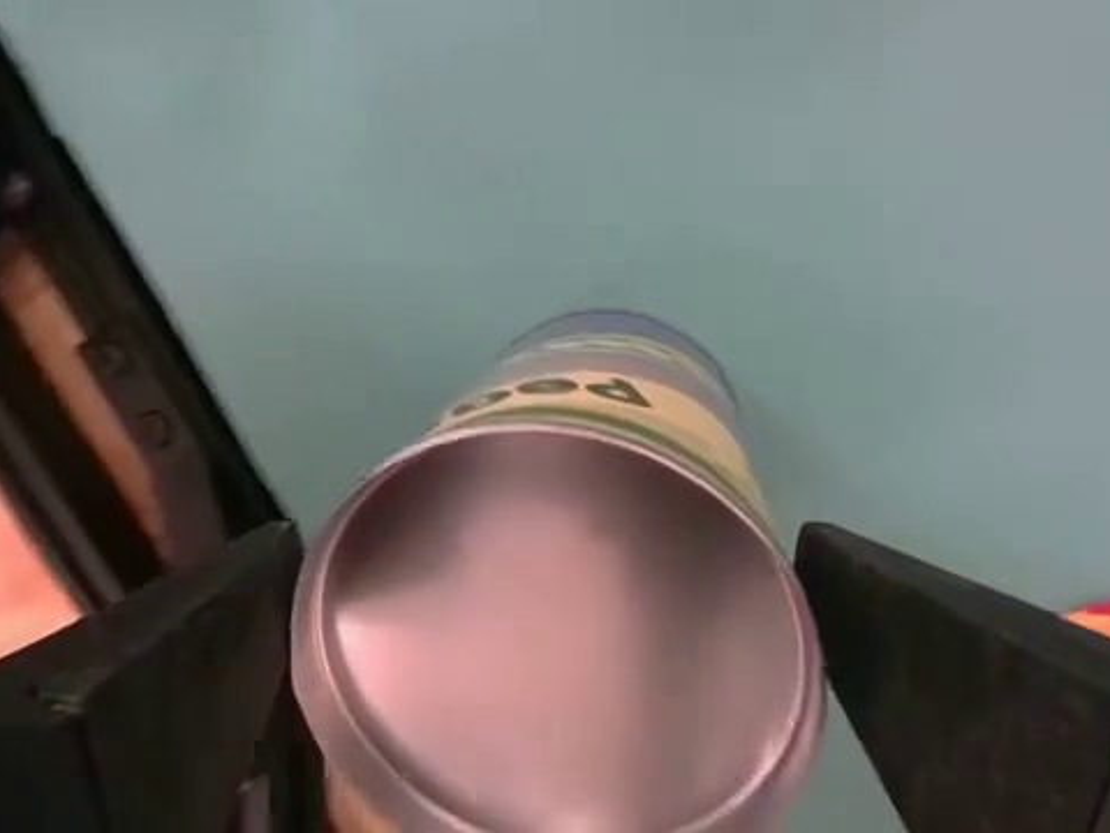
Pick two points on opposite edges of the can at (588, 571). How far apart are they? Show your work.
Actual size ≈ 5.8 cm
Edge pixels: (304, 571), (789, 571)
Size in the image = 789 - 304 = 485 px
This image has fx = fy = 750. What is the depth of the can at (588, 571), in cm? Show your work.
Depth = focal length * actual size / size in the image = 750 * 5.8 / 485 = 9.0 cm
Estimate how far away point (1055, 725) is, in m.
0.064
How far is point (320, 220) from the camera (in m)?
0.183
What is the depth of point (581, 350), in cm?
13.3
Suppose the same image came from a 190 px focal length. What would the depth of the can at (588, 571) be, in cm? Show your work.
Depth = focal length * actual size / size in the image = 190 * 5.8 / 485 = 2.3 cm
